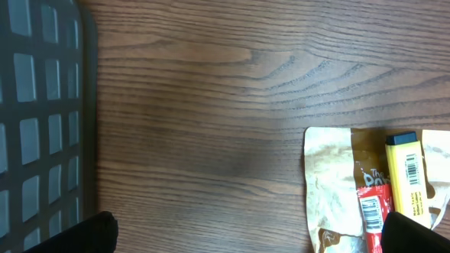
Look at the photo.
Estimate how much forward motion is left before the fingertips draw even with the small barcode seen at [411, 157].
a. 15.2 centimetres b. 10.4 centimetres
b. 10.4 centimetres
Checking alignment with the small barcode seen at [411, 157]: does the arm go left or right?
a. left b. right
b. right
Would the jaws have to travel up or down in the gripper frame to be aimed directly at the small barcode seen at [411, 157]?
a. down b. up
a. down
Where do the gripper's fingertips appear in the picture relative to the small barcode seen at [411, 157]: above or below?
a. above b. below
b. below
